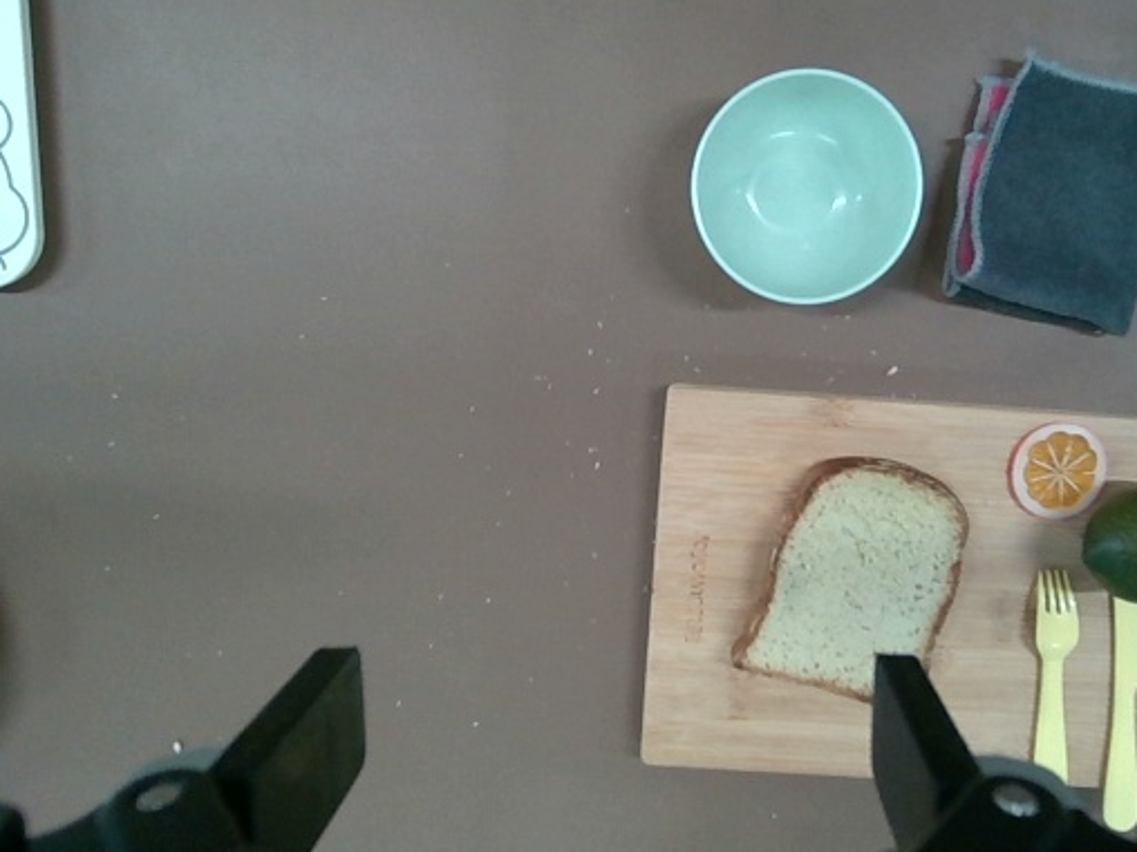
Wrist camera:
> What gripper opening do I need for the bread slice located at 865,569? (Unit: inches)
Just about 4.2 inches.
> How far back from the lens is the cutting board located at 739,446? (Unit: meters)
The cutting board located at 739,446 sits about 0.505 meters away.
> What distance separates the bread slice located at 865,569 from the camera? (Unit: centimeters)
50.8 centimeters.
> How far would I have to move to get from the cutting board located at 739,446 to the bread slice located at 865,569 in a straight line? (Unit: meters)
~0.104 meters
